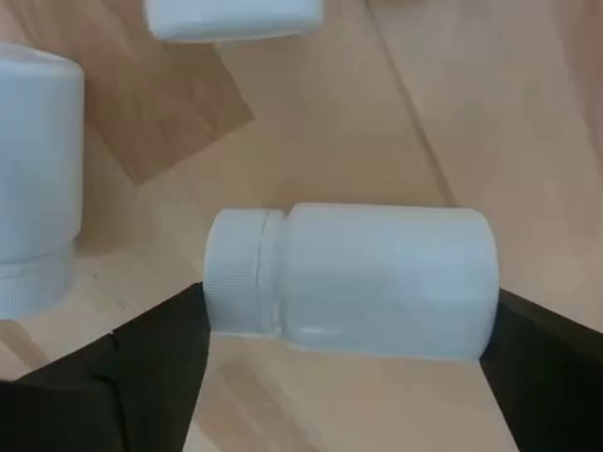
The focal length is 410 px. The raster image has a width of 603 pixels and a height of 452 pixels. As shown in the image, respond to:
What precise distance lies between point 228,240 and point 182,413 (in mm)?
39

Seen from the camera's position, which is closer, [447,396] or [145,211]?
[145,211]

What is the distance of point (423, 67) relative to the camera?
118 millimetres

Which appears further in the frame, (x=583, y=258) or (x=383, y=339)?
(x=583, y=258)

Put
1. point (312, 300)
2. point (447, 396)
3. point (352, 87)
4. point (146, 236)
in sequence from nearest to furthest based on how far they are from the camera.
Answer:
1. point (312, 300)
2. point (352, 87)
3. point (146, 236)
4. point (447, 396)

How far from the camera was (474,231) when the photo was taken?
0.094 metres

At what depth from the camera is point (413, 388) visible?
16.2 centimetres

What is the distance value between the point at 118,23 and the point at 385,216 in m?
0.092

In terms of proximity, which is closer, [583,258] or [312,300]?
[312,300]

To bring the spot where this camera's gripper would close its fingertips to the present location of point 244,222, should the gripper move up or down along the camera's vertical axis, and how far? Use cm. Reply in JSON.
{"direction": "up", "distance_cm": 2.0}

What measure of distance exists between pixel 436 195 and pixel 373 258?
51 mm

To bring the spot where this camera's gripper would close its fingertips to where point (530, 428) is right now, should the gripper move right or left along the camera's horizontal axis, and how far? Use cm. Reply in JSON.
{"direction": "right", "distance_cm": 3.3}

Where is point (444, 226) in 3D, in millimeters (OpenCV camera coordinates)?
(34, 0, 96)

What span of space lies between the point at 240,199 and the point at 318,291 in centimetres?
5.2

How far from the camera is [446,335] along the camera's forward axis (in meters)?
0.094

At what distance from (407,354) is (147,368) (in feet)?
0.206

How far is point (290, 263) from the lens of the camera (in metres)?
0.095

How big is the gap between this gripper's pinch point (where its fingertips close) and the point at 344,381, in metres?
0.068

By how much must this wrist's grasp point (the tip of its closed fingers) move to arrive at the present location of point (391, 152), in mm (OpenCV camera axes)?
(17, -42, 18)

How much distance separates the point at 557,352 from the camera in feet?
0.230

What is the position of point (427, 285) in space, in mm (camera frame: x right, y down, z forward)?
(28, 13, 90)

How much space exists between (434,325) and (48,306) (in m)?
0.110

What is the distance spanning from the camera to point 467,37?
0.114 metres

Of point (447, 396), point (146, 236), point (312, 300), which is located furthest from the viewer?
point (447, 396)

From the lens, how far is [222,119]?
0.125 metres

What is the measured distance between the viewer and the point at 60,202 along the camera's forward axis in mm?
110

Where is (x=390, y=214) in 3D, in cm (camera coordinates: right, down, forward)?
(2.2, -0.3, 10.0)
